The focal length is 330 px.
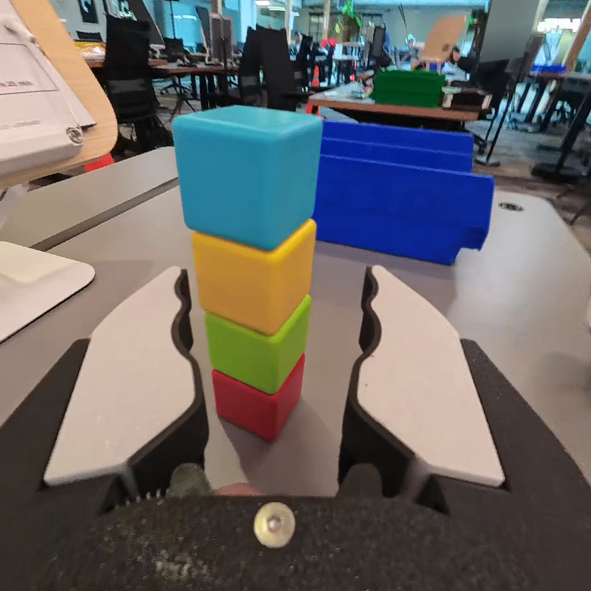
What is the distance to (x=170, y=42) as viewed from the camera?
4334mm

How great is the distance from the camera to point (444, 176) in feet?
1.035

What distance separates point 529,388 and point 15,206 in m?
0.610

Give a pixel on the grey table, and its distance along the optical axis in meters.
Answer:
(529, 324), 0.304 meters

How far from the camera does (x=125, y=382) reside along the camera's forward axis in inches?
2.94

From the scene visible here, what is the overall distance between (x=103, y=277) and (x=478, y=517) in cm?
34.9

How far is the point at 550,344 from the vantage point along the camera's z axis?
0.935ft

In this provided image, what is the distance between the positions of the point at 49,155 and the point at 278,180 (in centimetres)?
20.5

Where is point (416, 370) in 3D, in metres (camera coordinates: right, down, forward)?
(0.028, 0.018, 0.081)

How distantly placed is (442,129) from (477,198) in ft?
5.176

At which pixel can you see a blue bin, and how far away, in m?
(399, 195), 0.341 m

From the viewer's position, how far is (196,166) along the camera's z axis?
0.115 meters

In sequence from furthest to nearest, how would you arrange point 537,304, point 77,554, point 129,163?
point 129,163 > point 537,304 > point 77,554

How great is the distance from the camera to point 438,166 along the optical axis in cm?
49.4

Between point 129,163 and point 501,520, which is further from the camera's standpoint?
point 129,163

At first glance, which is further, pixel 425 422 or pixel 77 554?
pixel 425 422

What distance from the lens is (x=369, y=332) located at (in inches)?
4.00

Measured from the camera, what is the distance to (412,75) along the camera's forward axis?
1424mm

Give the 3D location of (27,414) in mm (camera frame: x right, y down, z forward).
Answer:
(-56, 24, 67)
